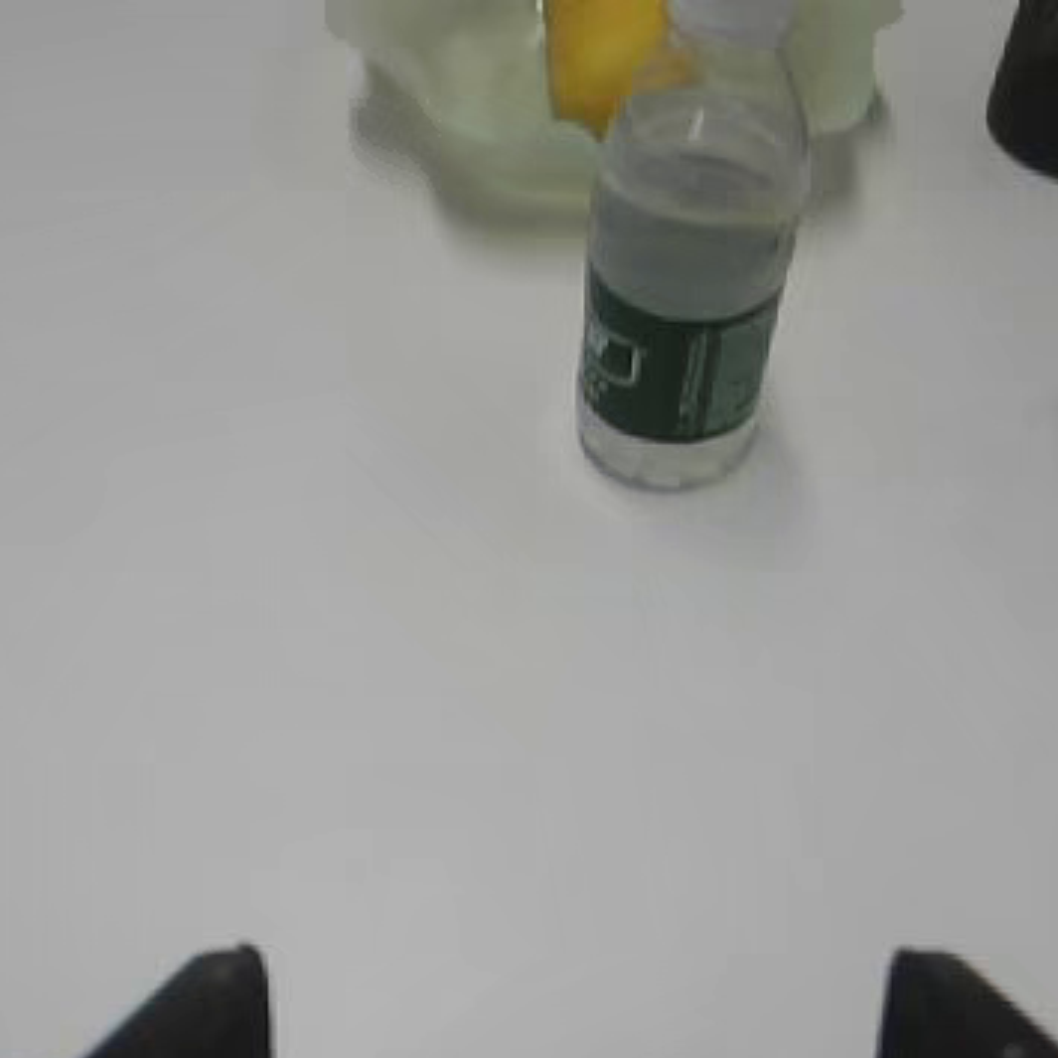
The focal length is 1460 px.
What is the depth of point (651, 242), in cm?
39.3
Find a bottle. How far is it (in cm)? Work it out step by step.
Pixel: (698, 201)
Opposite edges: (592, 219), (788, 258)
Span in pixels = sqrt((788 - 592)^2 + (258 - 219)^2) = 200 px
True span: about 5.5 cm
Depth = focal length * true span / span in pixels = 1460 * 5.5 / 200 = 40.1 cm
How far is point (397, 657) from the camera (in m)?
0.43
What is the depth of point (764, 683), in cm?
42.8
